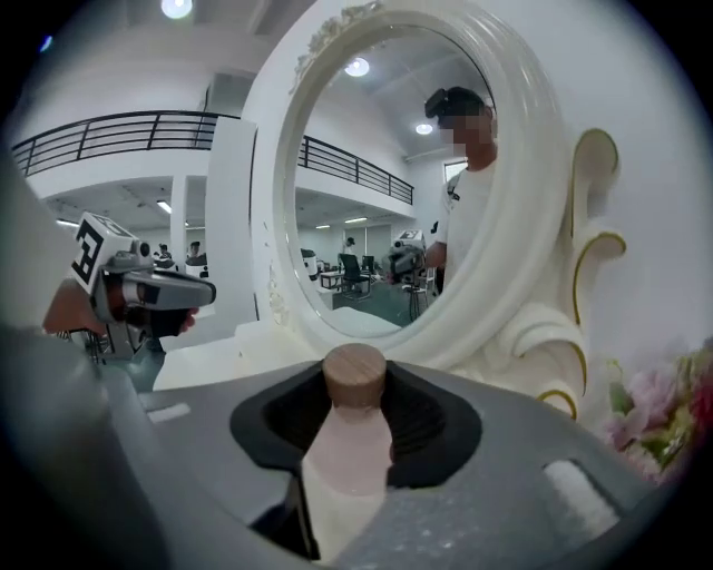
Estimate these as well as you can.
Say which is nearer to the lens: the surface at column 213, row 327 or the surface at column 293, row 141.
surface at column 293, row 141
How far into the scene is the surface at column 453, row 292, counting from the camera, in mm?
115
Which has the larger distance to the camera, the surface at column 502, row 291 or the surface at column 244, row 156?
surface at column 244, row 156
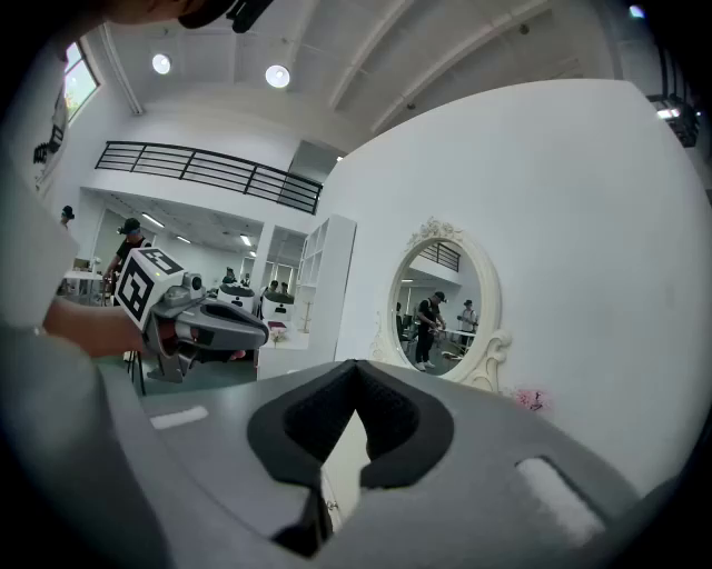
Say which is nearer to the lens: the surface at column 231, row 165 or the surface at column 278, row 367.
surface at column 278, row 367
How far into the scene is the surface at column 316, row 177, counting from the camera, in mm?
3731
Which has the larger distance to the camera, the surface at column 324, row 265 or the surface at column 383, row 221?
surface at column 324, row 265
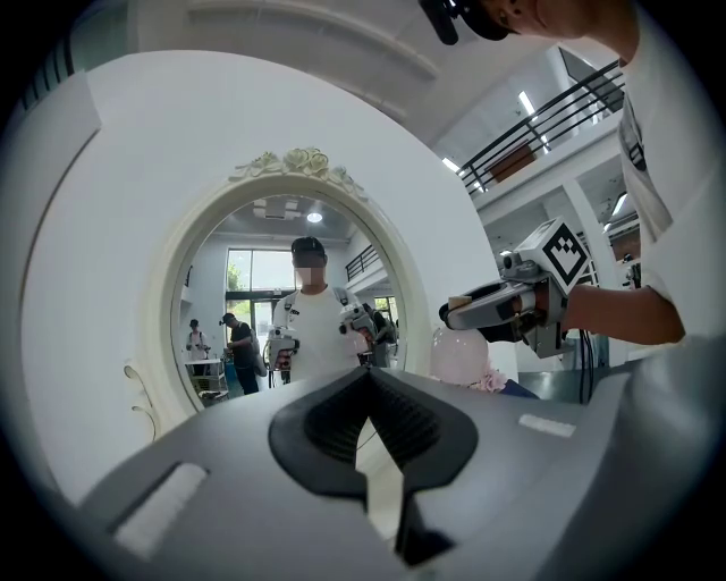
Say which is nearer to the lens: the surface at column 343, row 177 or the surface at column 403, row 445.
surface at column 403, row 445
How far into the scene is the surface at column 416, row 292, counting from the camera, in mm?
382
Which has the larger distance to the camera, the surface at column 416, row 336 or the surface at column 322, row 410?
surface at column 416, row 336
